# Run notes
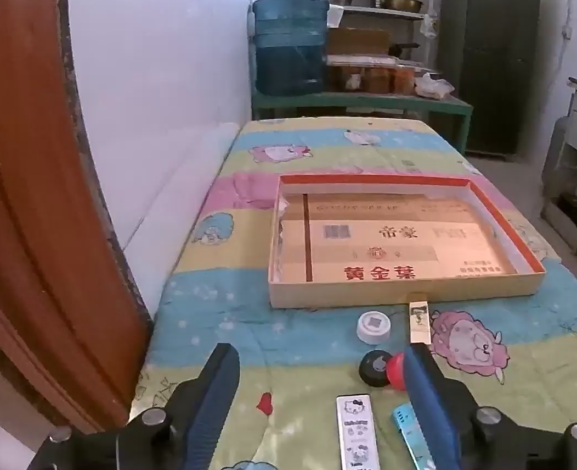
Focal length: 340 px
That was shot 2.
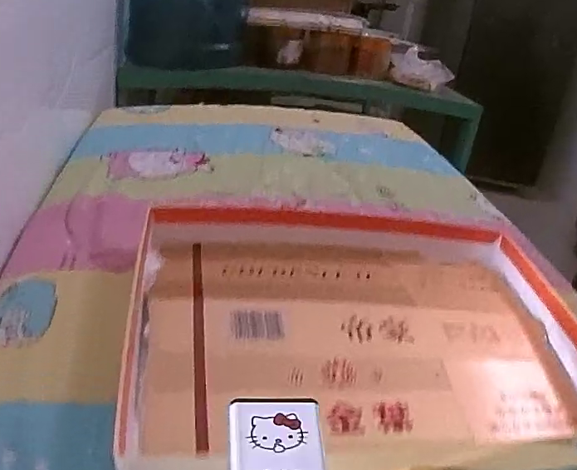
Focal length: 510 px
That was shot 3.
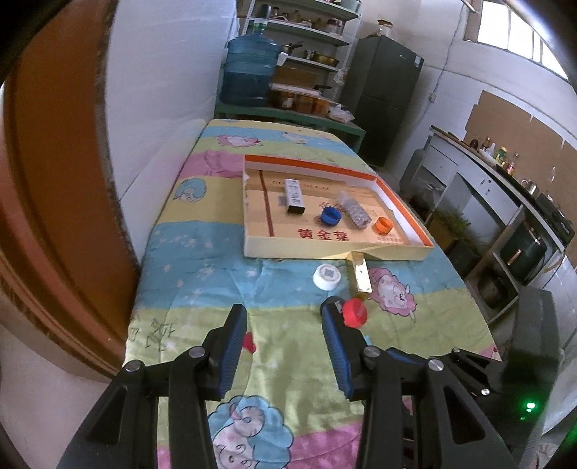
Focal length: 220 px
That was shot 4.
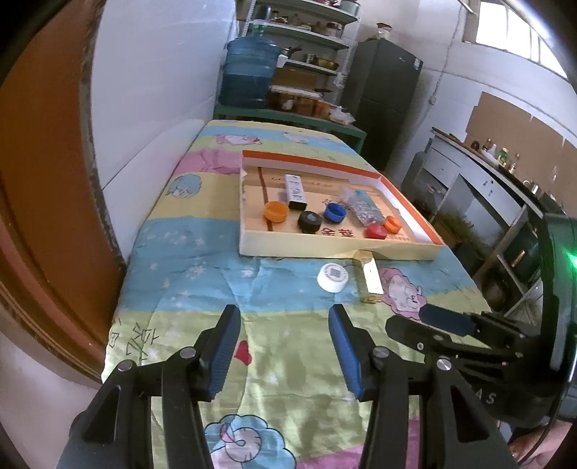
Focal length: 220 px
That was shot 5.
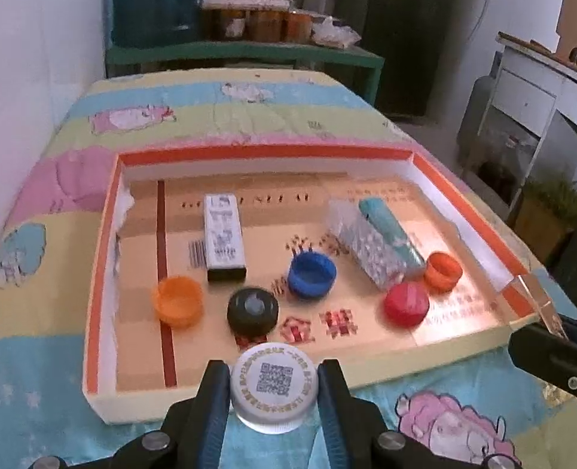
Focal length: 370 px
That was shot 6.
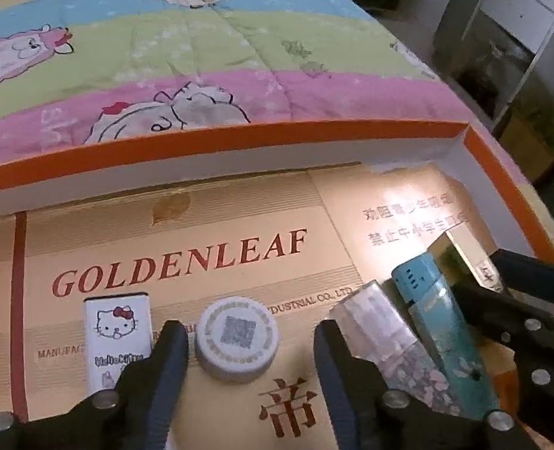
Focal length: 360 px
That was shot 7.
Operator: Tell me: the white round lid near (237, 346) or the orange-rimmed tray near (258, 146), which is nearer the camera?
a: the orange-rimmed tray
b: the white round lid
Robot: b
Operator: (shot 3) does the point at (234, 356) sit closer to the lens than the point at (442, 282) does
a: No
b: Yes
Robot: b
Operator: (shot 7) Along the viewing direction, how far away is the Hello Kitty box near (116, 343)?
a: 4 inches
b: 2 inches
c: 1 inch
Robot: a
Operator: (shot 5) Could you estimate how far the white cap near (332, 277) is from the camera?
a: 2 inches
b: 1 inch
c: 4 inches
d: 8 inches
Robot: d
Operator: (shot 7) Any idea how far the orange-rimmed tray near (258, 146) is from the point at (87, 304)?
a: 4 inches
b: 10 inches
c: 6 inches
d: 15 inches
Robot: a
